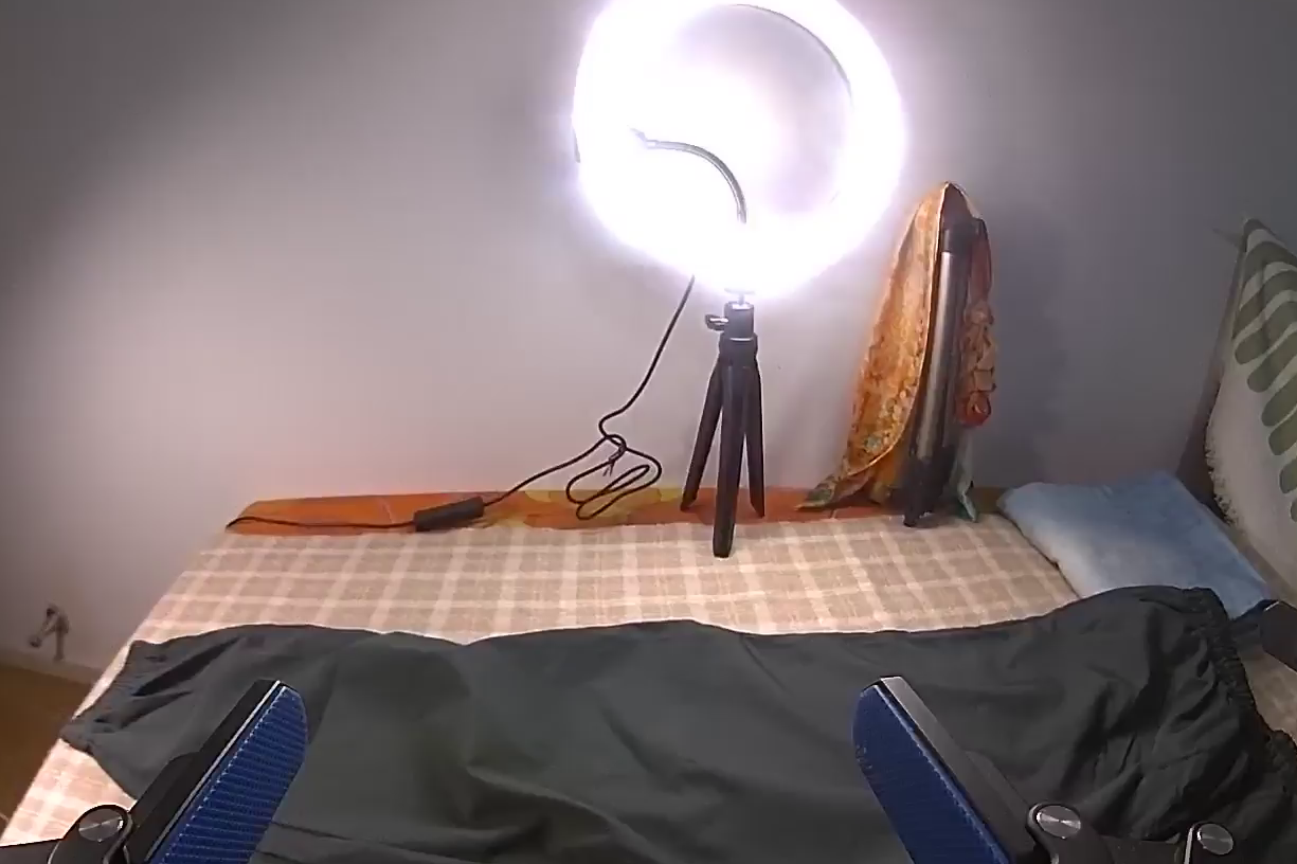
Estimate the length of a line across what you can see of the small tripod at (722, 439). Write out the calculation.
Actual size ≈ 19.8 cm
Edges: (722, 316), (722, 556)
Size in pixels = 556 − 316 = 240 px
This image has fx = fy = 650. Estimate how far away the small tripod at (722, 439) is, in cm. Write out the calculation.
Distance = focal length × actual size ÷ size in pixels = 650 × 19.8 ÷ 240 = 53.6 cm
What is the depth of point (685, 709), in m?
0.37
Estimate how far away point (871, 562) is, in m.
0.52
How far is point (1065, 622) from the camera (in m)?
0.40
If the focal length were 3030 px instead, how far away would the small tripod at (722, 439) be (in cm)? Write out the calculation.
Distance = focal length × actual size ÷ size in pixels = 3030 × 19.8 ÷ 240 = 250.0 cm
